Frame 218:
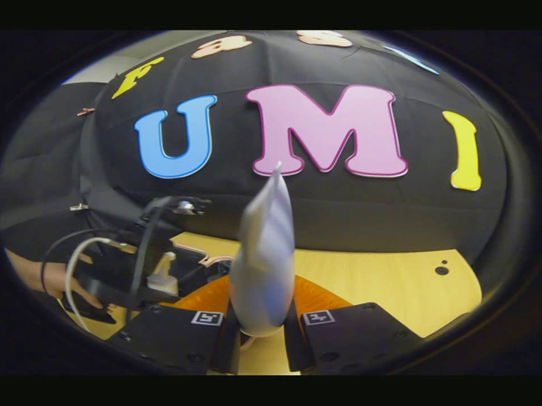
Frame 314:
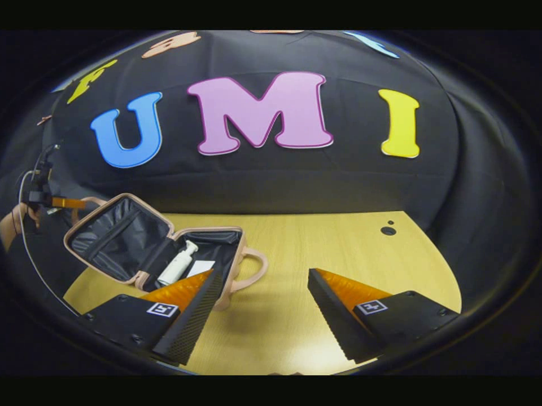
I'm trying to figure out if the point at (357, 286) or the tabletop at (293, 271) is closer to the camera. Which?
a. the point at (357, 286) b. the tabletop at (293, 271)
a.
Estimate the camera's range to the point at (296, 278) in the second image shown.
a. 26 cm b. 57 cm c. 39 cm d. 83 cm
c.
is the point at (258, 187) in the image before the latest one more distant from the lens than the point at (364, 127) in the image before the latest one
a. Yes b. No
a.
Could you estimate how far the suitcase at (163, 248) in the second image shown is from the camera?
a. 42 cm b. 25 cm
a.
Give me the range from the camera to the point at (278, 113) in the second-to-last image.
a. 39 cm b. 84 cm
a.
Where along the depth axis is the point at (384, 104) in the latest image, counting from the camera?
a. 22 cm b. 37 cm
b.
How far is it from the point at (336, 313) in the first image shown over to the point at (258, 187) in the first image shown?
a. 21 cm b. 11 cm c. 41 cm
c.
